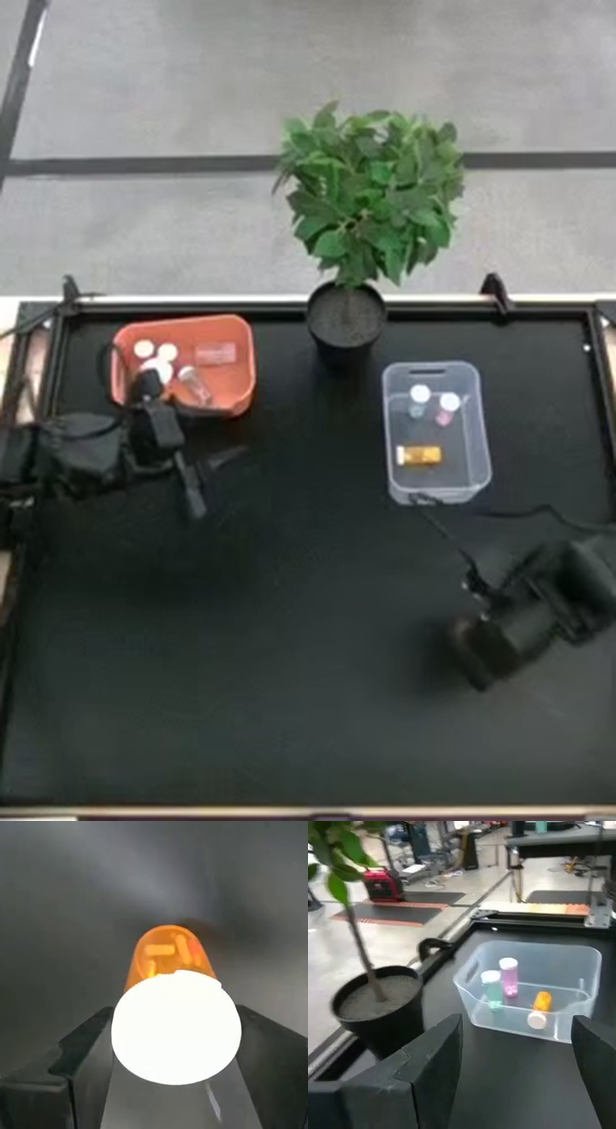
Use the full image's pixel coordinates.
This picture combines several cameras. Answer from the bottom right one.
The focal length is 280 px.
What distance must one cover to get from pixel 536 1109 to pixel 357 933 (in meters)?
0.291

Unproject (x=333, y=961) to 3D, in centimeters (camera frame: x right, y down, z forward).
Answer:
(-112.6, -12.4, 258.7)

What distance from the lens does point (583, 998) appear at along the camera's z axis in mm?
429

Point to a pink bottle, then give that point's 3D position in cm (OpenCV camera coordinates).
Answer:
(509, 978), at (7.8, 0.6, 44.7)

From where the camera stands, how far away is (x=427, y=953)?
64.5 centimetres

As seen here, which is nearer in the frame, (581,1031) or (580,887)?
(581,1031)

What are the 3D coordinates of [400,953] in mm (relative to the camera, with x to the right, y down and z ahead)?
(-524, -180, 2466)

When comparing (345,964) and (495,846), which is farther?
(495,846)

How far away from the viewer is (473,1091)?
33.8 centimetres

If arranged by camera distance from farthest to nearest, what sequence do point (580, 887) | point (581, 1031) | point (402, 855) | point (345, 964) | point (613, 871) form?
point (402, 855)
point (580, 887)
point (345, 964)
point (613, 871)
point (581, 1031)

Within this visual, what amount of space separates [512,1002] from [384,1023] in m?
0.209

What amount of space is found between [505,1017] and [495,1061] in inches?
2.43

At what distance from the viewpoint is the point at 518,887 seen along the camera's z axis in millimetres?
1184

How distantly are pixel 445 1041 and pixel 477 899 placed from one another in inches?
131.04

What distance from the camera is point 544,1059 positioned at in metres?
0.353

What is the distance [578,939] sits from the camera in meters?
0.588

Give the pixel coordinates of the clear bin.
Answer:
(473, 983)

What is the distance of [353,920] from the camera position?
1.097 feet

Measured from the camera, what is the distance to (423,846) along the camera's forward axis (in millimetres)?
4201
